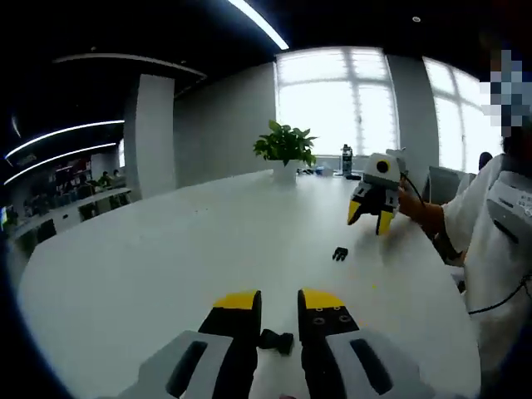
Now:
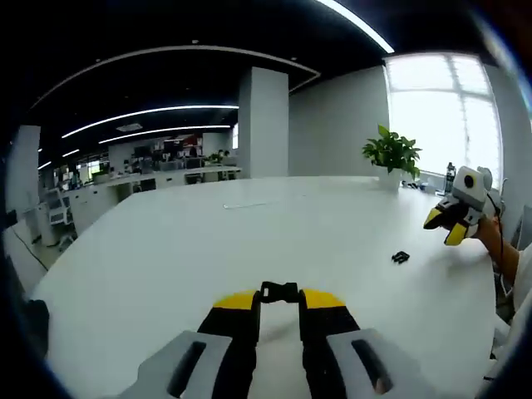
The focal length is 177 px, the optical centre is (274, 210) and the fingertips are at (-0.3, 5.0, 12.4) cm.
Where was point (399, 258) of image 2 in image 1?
[340, 256]
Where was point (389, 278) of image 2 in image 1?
[341, 278]
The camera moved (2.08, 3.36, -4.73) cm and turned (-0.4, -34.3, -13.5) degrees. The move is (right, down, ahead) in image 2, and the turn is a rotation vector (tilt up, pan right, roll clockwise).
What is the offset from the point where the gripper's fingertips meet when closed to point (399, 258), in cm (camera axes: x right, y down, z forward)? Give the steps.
Match in image 1: (340, 256)
Lens distortion: too large to triangulate
Depth ≈ 21.3 cm
Right of the camera ≈ 19.1 cm
Down from the camera ≈ 7.5 cm
From the fingertips = (right, down, depth) − fingertips = (19.1, 7.5, 21.3) − (-0.3, 5.0, 12.4) = (19.4, 2.5, 8.9) cm
Between the fingers? no
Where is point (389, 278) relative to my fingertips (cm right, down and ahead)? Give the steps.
Match in image 1: (341, 278)
Lens distortion: too large to triangulate
Depth ≈ 17.9 cm
Right of the camera ≈ 14.7 cm
Down from the camera ≈ 8.7 cm
From the fingertips = (right, down, depth) − fingertips = (14.7, 8.7, 17.9) − (-0.3, 5.0, 12.4) = (15.0, 3.7, 5.5) cm
Between the fingers? no
